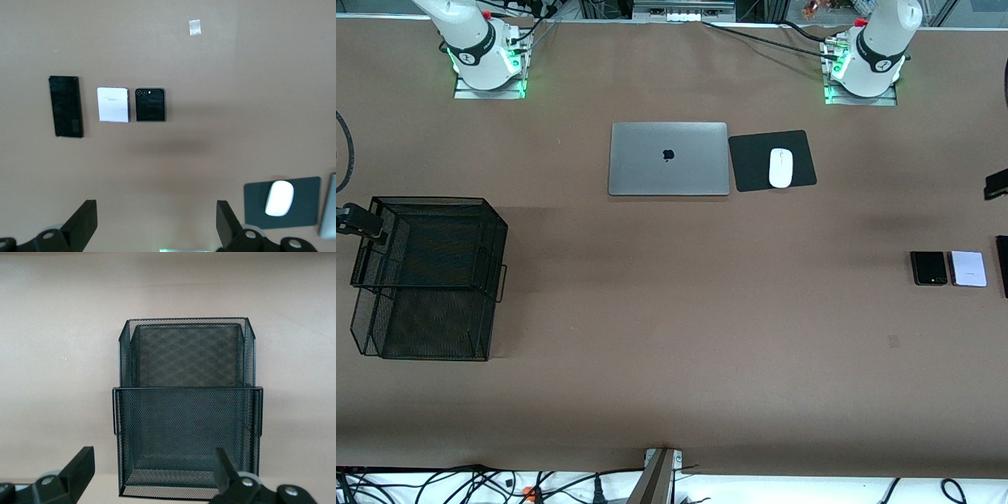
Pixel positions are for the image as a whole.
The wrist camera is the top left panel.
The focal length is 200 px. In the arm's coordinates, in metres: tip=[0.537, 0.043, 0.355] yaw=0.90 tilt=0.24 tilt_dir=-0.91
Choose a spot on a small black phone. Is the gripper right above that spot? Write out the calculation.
Small black phone: at (151, 104)
Where the gripper would land: (173, 107)
Offset right in the picture ≈ -0.057 m
Offset up in the picture ≈ 0.009 m
Picture right, in the arm's axes = (cos(yaw), sin(yaw)) = (cos(0.90), sin(0.90)) = (0.622, 0.783)
Picture up, in the arm's axes = (-sin(yaw), cos(yaw)) = (-0.783, 0.622)
Move = offset right · picture right + offset up · picture up = -0.057 · (0.622, 0.783) + 0.009 · (-0.783, 0.622) = (-0.043, -0.039) m
Target = tip + move = (0.537, 0.043) + (-0.043, -0.039) = (0.494, 0.004) m
Length of the move = √((-0.043)² + (-0.039)²) = 0.058 m
Lined up (within 0.02 m)? 0.058 ≥ 0.02, so no
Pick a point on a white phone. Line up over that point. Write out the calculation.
White phone: at (113, 104)
Where the gripper would land: (173, 107)
Offset right in the picture ≈ -0.149 m
Offset up in the picture ≈ 0.012 m
Picture right, in the arm's axes = (cos(yaw), sin(yaw)) = (cos(0.90), sin(0.90)) = (0.622, 0.783)
Picture up, in the arm's axes = (-sin(yaw), cos(yaw)) = (-0.783, 0.622)
Move = offset right · picture right + offset up · picture up = -0.149 · (0.622, 0.783) + 0.012 · (-0.783, 0.622) = (-0.102, -0.109) m
Target = tip + move = (0.537, 0.043) + (-0.102, -0.109) = (0.435, -0.066) m
Length of the move = √((-0.102)² + (-0.109)²) = 0.149 m
Lined up already (within 0.02 m)? 0.149 ≥ 0.02, so no
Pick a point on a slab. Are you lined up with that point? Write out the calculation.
Slab: at (66, 106)
Where the gripper would land: (173, 107)
Offset right in the picture ≈ -0.273 m
Offset up in the picture ≈ 0.006 m
Picture right, in the arm's axes = (cos(yaw), sin(yaw)) = (cos(0.90), sin(0.90)) = (0.622, 0.783)
Picture up, in the arm's axes = (-sin(yaw), cos(yaw)) = (-0.783, 0.622)
Move = offset right · picture right + offset up · picture up = -0.273 · (0.622, 0.783) + 0.006 · (-0.783, 0.622) = (-0.175, -0.210) m
Target = tip + move = (0.537, 0.043) + (-0.175, -0.210) = (0.362, -0.167) m
Length of the move = √((-0.175)² + (-0.210)²) = 0.273 m
Lined up (within 0.02 m)? 0.273 ≥ 0.02, so no
